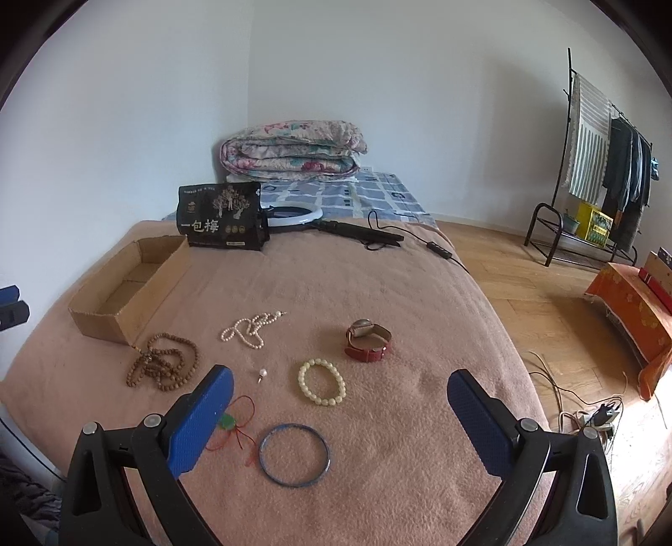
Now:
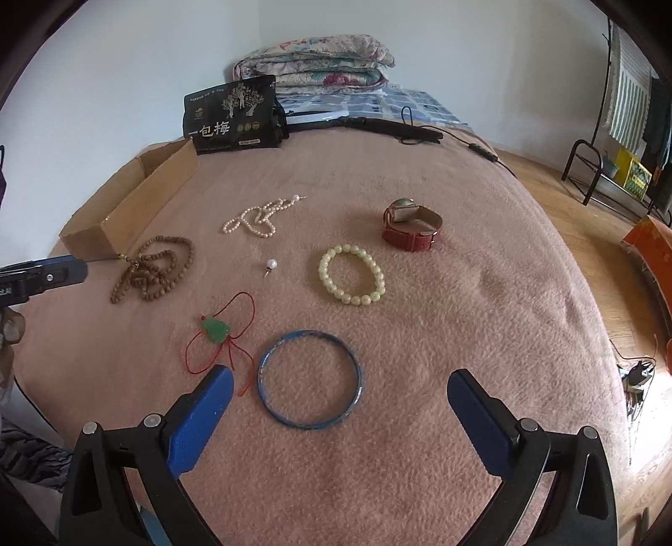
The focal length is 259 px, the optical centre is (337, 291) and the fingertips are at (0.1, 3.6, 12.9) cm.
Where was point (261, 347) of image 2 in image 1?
[260, 434]
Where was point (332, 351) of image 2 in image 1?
[309, 437]
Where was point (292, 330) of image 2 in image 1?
[281, 423]
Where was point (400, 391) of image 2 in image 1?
[356, 462]
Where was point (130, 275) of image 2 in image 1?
[144, 365]
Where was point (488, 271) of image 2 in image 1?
[426, 372]
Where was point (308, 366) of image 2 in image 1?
[294, 447]
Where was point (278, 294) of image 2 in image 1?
[269, 397]
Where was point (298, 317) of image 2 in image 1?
[285, 414]
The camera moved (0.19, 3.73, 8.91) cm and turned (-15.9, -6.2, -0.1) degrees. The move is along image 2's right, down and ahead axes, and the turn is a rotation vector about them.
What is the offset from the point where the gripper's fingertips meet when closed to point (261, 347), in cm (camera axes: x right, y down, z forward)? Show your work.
Match in image 1: (260, 434)
Lens distortion: too large to triangulate
Estimated depth ≈ 17.8 cm
Right of the camera ≈ -5.5 cm
Down from the camera ≈ 4.0 cm
From the fingertips = (right, down, depth) - fingertips = (-5.5, 4.0, 17.8) - (0.1, 3.6, 12.9) = (-5.6, 0.4, 4.9) cm
Between the fingers? no
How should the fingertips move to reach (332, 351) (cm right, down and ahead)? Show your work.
Match in image 1: (309, 437)
Lens distortion: too large to triangulate
Estimated depth ≈ 17.5 cm
Right of the camera = (x - centre x) · depth / focal length = (332 - 337) · 17.5 / 259 = -0.3 cm
Down from the camera = (y - centre y) · depth / focal length = (351 - 291) · 17.5 / 259 = 4.1 cm
From the fingertips = (right, down, depth) - fingertips = (-0.3, 4.1, 17.5) - (0.1, 3.6, 12.9) = (-0.4, 0.5, 4.6) cm
Between the fingers? no
